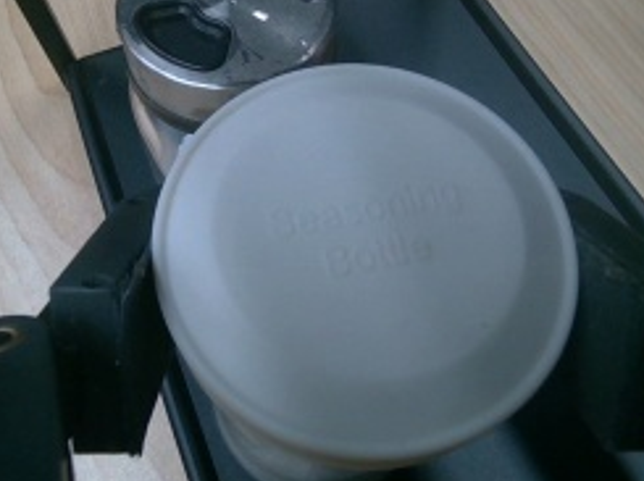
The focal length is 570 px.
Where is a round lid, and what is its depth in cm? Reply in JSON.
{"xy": [366, 253], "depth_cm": 7.5}
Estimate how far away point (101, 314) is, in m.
0.068
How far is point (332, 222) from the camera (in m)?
0.077
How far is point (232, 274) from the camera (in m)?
0.073
